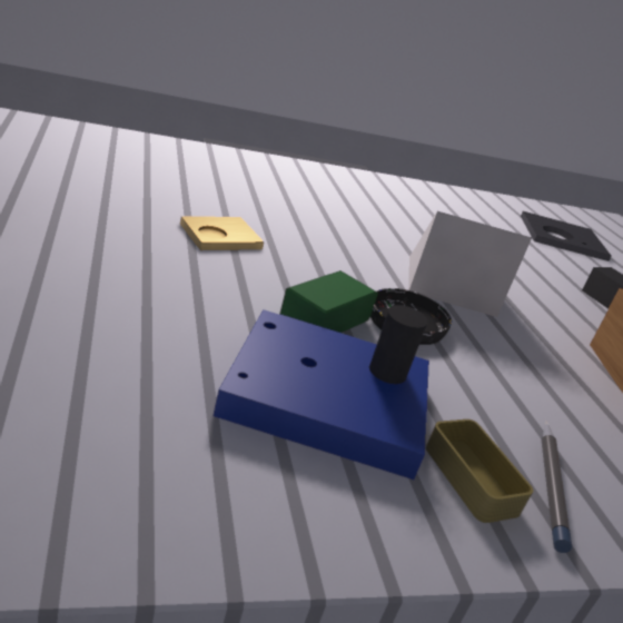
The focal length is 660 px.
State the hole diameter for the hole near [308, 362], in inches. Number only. 0.4
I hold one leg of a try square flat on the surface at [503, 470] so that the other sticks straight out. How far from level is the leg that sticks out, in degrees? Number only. 0
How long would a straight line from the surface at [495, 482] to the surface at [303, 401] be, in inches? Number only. 5.0
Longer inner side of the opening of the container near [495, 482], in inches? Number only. 2.4
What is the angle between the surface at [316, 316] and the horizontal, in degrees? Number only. 89
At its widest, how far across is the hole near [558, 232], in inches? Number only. 1.6
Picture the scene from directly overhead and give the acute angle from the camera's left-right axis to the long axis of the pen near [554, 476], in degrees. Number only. 76
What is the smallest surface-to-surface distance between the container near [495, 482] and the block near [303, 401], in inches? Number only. 0.2
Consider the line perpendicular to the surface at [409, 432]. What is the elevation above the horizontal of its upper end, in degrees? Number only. 90
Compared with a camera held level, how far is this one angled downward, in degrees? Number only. 29
